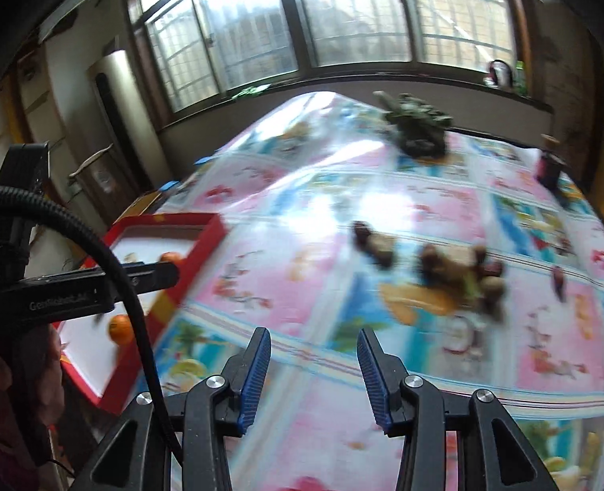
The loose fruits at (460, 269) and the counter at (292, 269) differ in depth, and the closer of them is the loose fruits.
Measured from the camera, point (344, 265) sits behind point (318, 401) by 9.0 cm.
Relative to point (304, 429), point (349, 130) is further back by 35.3 cm.
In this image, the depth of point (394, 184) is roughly 32.2 cm.
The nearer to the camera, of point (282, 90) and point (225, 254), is point (225, 254).
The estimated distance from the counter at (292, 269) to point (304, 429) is 14.7 cm.
